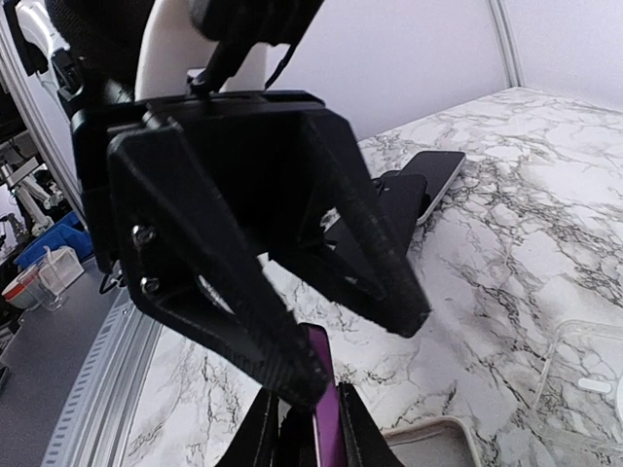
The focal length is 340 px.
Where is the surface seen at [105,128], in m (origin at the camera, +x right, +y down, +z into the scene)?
(-0.062, -0.032, 0.089)

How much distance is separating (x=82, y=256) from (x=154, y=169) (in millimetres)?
866

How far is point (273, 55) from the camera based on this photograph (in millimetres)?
576

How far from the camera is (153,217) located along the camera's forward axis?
78 mm

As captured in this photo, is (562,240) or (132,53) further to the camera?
(562,240)

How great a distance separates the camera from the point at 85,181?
92 mm

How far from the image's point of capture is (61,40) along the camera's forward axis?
0.187 m

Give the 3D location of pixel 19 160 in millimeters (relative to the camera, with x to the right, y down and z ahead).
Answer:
(-762, -191, 665)

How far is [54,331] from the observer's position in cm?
45.4

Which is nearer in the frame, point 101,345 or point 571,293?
point 571,293

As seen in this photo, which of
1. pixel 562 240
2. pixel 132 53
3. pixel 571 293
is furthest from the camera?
pixel 562 240

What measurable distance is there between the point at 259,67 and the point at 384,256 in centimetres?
8.8

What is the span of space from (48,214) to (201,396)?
125.1 cm

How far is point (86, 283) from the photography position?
57.5 cm

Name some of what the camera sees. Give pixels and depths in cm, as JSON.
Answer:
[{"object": "purple phone", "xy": [326, 418], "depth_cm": 7.9}]

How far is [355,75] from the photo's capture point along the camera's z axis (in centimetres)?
60.9

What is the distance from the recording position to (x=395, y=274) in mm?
94

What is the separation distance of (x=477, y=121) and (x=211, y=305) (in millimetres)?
547
